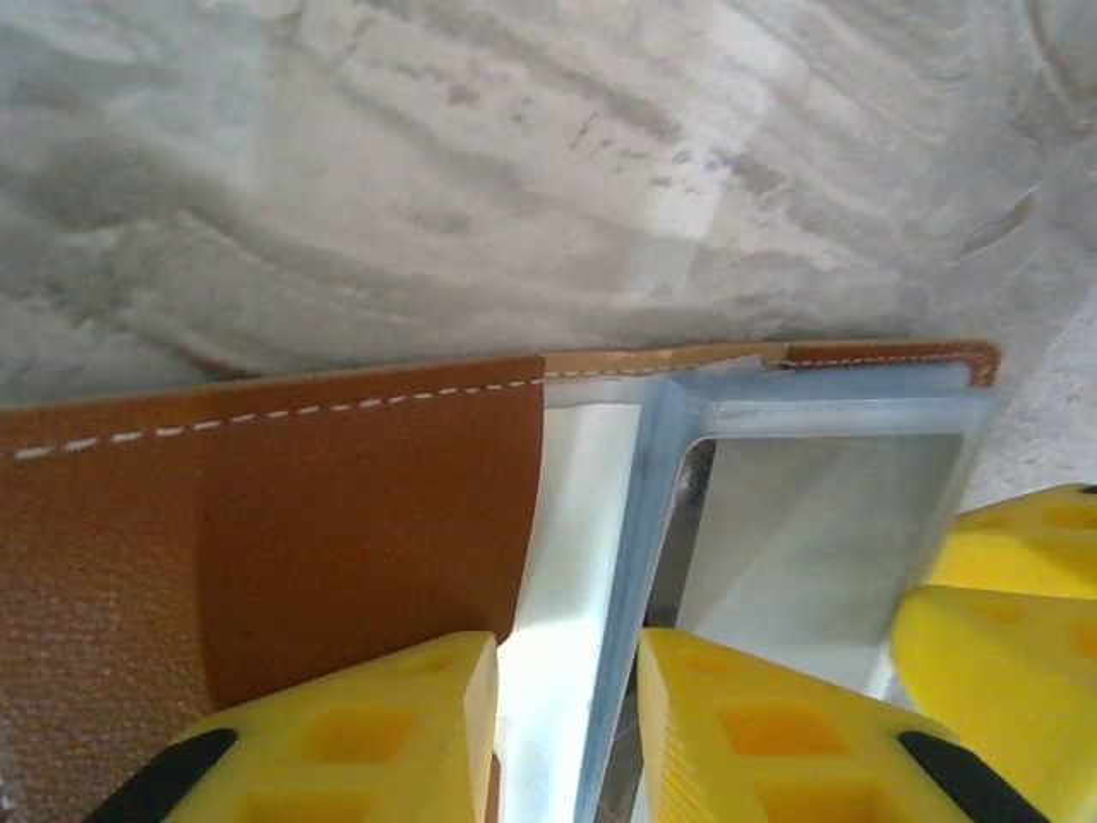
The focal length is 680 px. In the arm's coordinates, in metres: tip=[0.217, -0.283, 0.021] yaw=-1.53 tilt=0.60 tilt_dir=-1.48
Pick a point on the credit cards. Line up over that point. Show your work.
Credit cards: pixel (575, 516)
Going straight down, the gripper lands at: (551, 649)
Offset right in the picture ≈ 0.004 m
Offset up in the picture ≈ 0.020 m
Picture right, in the arm's axes = (cos(yaw), sin(yaw)) = (cos(-1.53), sin(-1.53)) = (0.041, -0.999)
Picture up, in the arm's axes = (-sin(yaw), cos(yaw)) = (0.999, 0.041)
Move = offset right × picture right + offset up × picture up = 0.004 × (0.041, -0.999) + 0.020 × (0.999, 0.041) = (0.020, -0.003) m
Target = tip + move = (0.217, -0.283) + (0.020, -0.003) = (0.237, -0.286) m
Distance to move = √(0.020² + (-0.003)²) = 0.02022 m
Already lined up (within 0.02 m)? 0.02022 ≥ 0.02, so no
